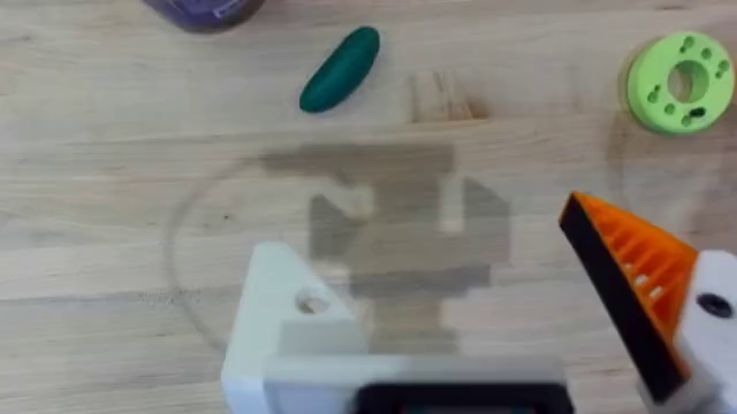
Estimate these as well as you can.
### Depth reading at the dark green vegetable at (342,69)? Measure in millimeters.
Approx. 373 mm

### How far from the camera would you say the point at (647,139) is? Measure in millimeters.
Approx. 415 mm

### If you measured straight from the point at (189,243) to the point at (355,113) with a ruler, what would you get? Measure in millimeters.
Approx. 200 mm

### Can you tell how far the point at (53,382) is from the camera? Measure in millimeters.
Approx. 381 mm

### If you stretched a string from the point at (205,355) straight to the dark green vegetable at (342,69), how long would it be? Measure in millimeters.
Approx. 290 mm

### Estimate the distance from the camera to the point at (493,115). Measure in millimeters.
Approx. 412 mm

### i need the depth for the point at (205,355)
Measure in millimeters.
Approx. 388 mm

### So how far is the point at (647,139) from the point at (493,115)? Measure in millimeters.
Approx. 156 mm

